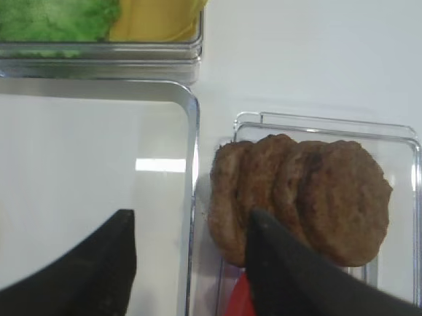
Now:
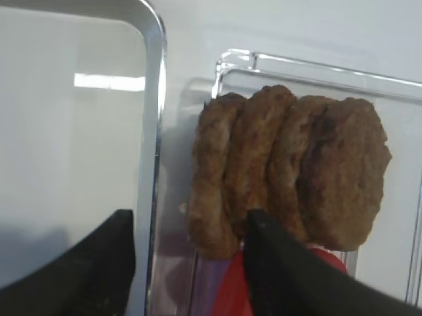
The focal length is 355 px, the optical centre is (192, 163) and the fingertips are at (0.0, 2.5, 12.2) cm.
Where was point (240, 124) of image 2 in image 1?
[247, 158]
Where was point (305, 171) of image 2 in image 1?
[301, 192]
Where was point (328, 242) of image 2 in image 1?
[331, 253]
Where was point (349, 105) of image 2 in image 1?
[336, 144]
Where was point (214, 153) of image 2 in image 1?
[224, 175]
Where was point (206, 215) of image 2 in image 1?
[221, 220]
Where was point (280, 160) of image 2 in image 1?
[280, 184]
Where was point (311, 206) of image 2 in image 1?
[307, 219]
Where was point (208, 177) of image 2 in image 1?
[220, 192]
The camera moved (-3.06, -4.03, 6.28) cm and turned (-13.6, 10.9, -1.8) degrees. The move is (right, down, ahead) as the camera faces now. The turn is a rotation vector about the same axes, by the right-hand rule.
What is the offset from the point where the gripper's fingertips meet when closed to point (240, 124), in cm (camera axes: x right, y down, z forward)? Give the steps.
Match in image 1: (247, 158)
Lens distortion: small
Without the rotation = (247, 158) rotated by (13.6, -10.9, 1.8) degrees = (181, 73)
Parallax in x = 181 - 240 = -59 px
Pixels from centre = 181 - 192 = -11 px
Depth = (focal length * move right - pixels from centre * move ahead) / parallax = (355 * (-3.06) - (-11) * 6.28) / (-59) = (-1086.3 - (-69.08)) / (-59) = -1017.22 / (-59) = 17.2 cm
Right of the camera = (x - centre x) * depth / focal length = (240 - 192) * 17.2 / 355 = 2.3 cm
Down from the camera = (y - centre y) * depth / focal length = (124 - 163) * 17.2 / 355 = -1.9 cm
Offset = (right, down, depth) - fingertips = (2.3, -1.9, 17.2) - (0.0, 2.5, 12.2) = (2.3, -4.4, 5.0) cm
Would closing now pinch that exact spot? no
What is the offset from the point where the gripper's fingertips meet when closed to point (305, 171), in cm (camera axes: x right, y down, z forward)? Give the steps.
Match in image 1: (301, 192)
Lens distortion: small
Without the rotation = (301, 192) rotated by (13.6, -10.9, 1.8) degrees = (231, 110)
Parallax in x = 231 - 305 = -74 px
Pixels from centre = 231 - 192 = 39 px
Depth = (focal length * move right - pixels from centre * move ahead) / parallax = (355 * (-3.06) - 39 * 6.28) / (-74) = (-1086.3 - 244.92) / (-74) = -1331.22 / (-74) = 18.0 cm
Right of the camera = (x - centre x) * depth / focal length = (305 - 192) * 18.0 / 355 = 5.7 cm
Down from the camera = (y - centre y) * depth / focal length = (171 - 163) * 18.0 / 355 = 0.4 cm
Offset = (right, down, depth) - fingertips = (5.7, 0.4, 18.0) - (0.0, 2.5, 12.2) = (5.7, -2.1, 5.8) cm
Would closing now pinch that exact spot? no
